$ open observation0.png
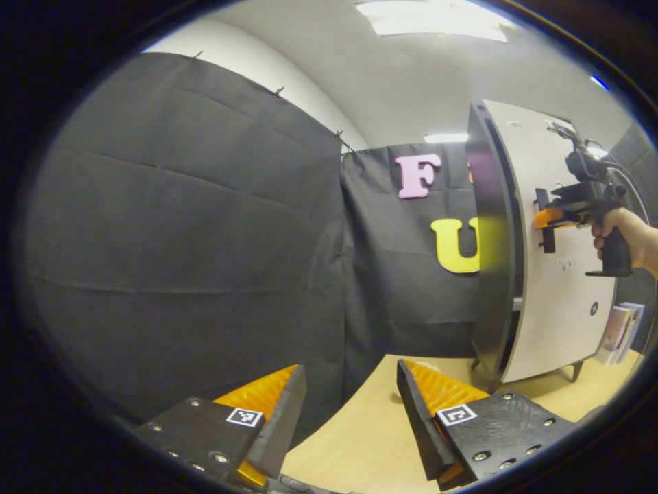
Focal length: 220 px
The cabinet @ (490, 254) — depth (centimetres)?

53 centimeters.

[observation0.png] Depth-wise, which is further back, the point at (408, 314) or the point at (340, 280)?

The point at (340, 280).

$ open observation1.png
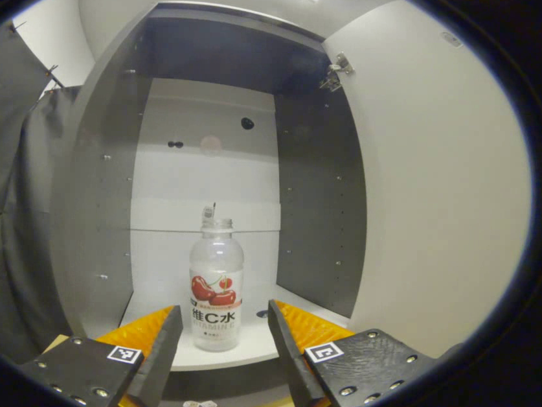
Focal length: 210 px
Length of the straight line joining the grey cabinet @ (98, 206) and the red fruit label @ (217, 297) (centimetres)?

18 centimeters.

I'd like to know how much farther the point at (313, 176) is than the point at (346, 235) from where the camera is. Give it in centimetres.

9 centimeters.

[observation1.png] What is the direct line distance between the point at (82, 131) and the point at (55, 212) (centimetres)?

8 centimeters.

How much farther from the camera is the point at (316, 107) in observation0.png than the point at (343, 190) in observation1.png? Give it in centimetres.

147 centimeters.

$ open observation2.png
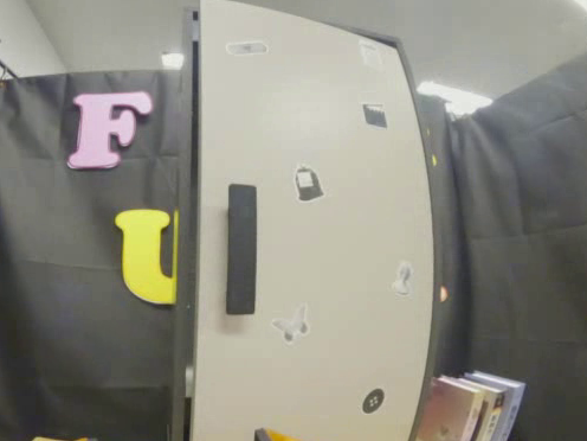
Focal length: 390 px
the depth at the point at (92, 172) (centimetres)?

109 centimeters.

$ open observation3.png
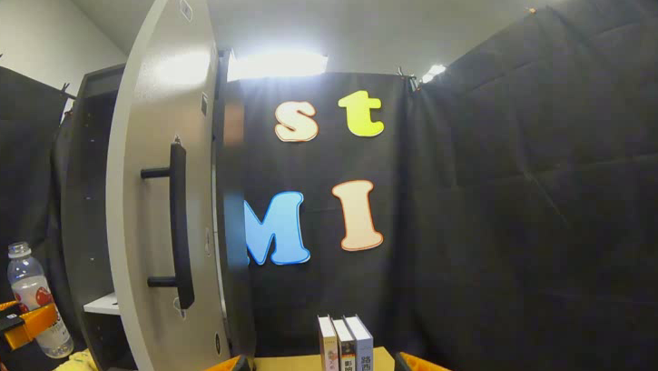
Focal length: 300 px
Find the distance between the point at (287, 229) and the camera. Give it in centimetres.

102 centimeters.

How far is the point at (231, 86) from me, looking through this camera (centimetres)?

58 centimeters.

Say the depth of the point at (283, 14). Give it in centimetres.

209 centimeters.

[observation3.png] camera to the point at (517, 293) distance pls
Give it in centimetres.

61 centimeters.

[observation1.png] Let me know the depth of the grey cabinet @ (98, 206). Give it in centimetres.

17 centimeters.

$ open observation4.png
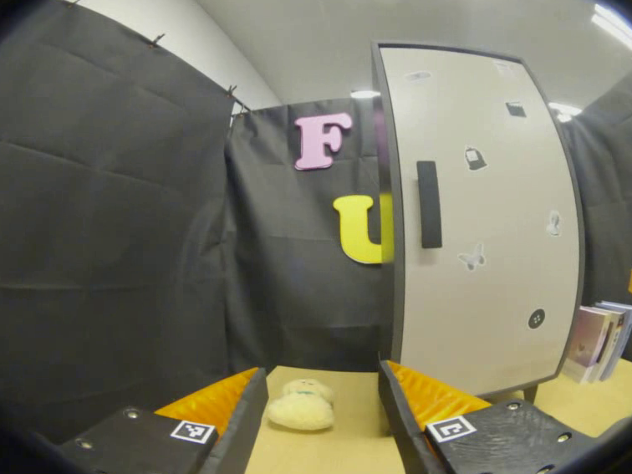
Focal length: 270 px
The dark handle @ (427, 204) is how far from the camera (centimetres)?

41 centimeters.

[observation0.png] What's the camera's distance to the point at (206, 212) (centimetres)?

63 centimeters.

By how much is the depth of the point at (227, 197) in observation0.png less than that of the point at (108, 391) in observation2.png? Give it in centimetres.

16 centimeters.

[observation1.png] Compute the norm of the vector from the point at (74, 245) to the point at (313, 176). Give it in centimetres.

41 centimeters.

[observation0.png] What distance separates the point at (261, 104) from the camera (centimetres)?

81 centimeters.

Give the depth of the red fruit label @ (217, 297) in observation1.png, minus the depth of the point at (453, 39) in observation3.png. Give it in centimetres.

-195 centimeters.

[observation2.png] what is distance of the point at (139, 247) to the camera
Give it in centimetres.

105 centimeters.

